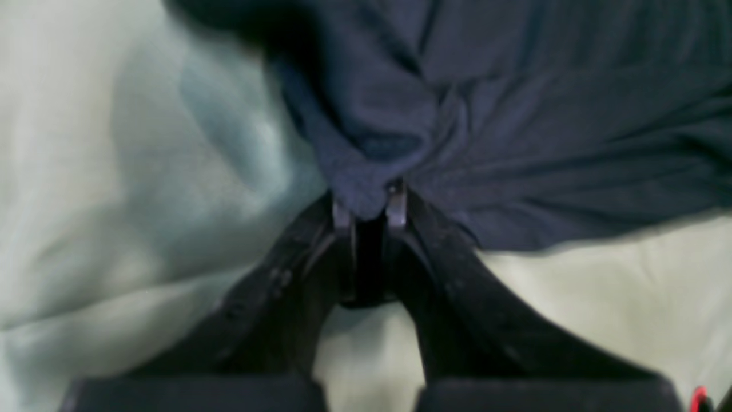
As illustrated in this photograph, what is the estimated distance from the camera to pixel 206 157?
11.5 centimetres

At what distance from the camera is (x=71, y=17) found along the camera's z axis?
0.336 feet

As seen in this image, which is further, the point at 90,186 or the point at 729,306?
the point at 729,306

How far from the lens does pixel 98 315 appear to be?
103 mm

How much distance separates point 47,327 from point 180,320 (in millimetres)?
40

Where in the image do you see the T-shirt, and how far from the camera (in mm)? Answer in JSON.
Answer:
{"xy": [514, 114], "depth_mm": 145}

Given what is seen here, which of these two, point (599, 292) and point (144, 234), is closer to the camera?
point (144, 234)

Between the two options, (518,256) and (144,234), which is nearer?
(144,234)

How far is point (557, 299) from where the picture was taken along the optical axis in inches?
6.27

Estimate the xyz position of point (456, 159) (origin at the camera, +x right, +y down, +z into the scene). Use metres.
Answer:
(0.036, -0.022, 0.135)

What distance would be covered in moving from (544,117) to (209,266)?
0.161 metres

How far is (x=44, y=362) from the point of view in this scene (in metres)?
0.098

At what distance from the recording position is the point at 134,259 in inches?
4.17

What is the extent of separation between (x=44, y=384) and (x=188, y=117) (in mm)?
100

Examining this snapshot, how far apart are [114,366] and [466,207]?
144 millimetres

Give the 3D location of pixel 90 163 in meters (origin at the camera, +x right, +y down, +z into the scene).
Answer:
(-0.095, -0.015, 0.103)

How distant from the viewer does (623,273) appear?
171 millimetres

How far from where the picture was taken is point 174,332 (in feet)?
0.355
